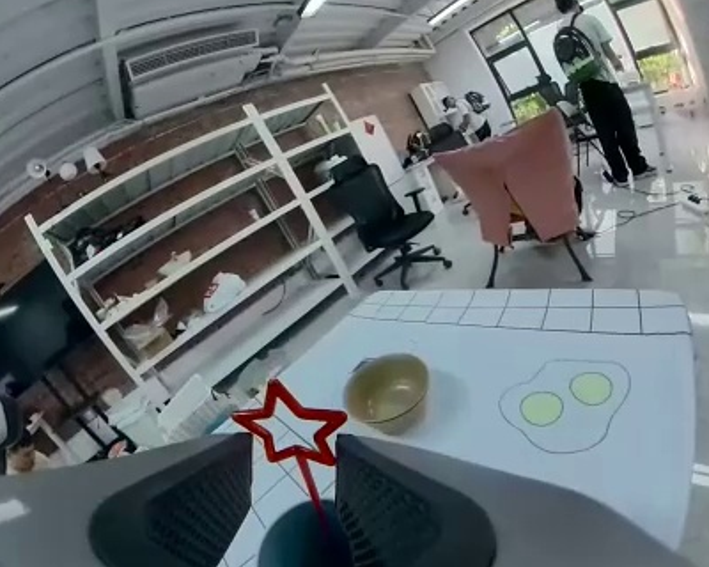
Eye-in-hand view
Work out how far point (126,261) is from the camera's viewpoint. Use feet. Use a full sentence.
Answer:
The z-distance from the camera to point (126,261) is 6.1 feet.
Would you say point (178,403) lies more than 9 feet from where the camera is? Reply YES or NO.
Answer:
NO
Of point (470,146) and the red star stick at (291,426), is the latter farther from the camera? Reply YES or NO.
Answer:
NO
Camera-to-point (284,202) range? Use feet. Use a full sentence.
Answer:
Measured from the camera, point (284,202) is 9.3 feet away.
